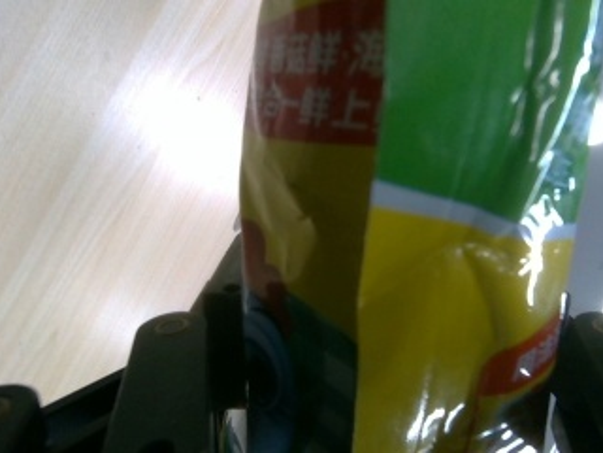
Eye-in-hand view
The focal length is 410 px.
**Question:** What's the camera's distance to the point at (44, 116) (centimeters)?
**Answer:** About 20.9 cm.

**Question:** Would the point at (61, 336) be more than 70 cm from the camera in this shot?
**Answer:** No.

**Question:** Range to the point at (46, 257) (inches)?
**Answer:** About 10.6 in.

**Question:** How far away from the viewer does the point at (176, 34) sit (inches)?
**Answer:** About 10.4 in.

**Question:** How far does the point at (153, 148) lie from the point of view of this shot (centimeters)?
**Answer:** About 31.2 cm.

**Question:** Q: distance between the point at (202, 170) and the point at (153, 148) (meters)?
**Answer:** About 0.103 m.

